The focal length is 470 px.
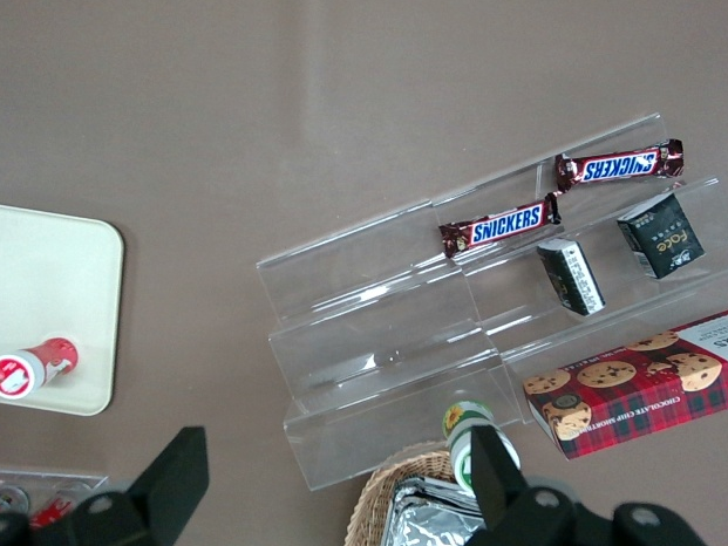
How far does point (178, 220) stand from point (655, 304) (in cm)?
56.0

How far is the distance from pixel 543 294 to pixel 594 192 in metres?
0.135

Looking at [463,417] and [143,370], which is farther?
[143,370]

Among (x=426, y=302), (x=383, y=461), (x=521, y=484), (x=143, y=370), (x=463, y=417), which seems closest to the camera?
(x=521, y=484)

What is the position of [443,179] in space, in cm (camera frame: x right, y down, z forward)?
(9.7, -11.4, 56.4)

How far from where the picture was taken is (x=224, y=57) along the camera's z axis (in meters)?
0.553

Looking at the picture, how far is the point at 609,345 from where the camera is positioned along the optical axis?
0.520 m

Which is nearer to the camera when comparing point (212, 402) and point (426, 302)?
point (426, 302)

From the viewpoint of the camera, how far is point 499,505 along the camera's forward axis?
0.361 feet

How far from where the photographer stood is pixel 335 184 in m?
0.569

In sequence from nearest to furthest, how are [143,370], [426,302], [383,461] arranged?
[383,461]
[426,302]
[143,370]

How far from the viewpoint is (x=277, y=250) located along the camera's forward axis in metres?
0.579

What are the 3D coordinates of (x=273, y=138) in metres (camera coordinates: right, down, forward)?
(-0.109, -0.163, 0.564)

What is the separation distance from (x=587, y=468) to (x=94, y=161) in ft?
2.403

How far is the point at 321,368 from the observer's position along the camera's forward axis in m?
0.583

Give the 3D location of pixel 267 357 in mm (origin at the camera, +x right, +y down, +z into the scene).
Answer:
(-123, 109, 600)

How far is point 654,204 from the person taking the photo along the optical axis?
463mm

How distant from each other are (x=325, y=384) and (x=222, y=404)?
0.465ft

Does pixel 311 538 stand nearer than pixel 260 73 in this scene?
No

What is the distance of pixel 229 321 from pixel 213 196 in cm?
15.8

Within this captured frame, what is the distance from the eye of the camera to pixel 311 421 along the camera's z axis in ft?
1.620

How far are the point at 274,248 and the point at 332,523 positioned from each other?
1.219 ft

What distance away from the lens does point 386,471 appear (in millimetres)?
531
